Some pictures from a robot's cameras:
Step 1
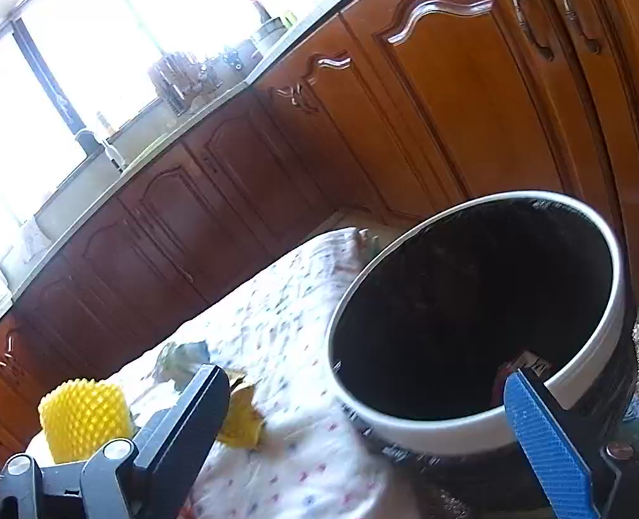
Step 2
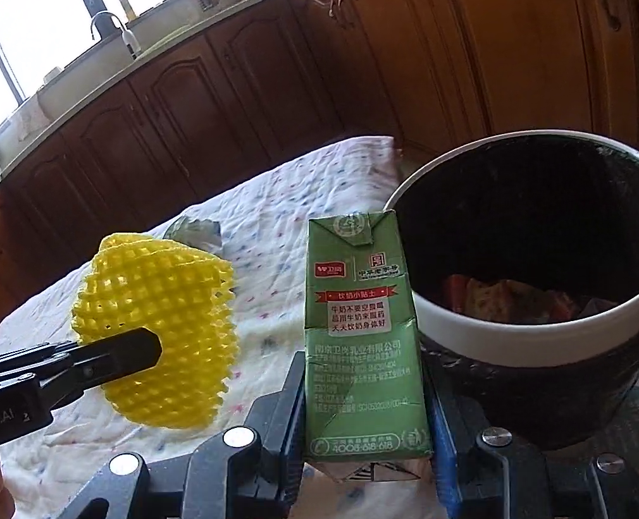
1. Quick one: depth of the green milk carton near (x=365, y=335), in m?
Roughly 0.10 metres.
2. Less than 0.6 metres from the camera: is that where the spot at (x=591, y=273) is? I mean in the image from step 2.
yep
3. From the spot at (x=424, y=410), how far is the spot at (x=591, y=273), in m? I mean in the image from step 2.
I'd say 0.27 metres.
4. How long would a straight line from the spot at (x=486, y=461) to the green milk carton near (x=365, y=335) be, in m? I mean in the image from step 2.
Somewhere around 0.05 metres.
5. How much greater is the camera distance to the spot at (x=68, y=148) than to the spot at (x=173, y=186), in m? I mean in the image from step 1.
Something like 0.31 metres.
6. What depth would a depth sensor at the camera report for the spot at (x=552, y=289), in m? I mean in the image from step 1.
0.27 metres from the camera.
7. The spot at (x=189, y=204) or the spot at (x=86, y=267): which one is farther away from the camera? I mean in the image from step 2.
Probably the spot at (x=189, y=204).
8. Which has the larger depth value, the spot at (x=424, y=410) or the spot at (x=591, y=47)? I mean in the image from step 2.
That would be the spot at (x=591, y=47).
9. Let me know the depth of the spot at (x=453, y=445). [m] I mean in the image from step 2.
Looks like 0.07 metres.
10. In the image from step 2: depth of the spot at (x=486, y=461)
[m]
Close to 0.07 metres.
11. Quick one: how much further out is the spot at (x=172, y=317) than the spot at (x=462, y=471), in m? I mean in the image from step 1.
Approximately 1.43 metres.
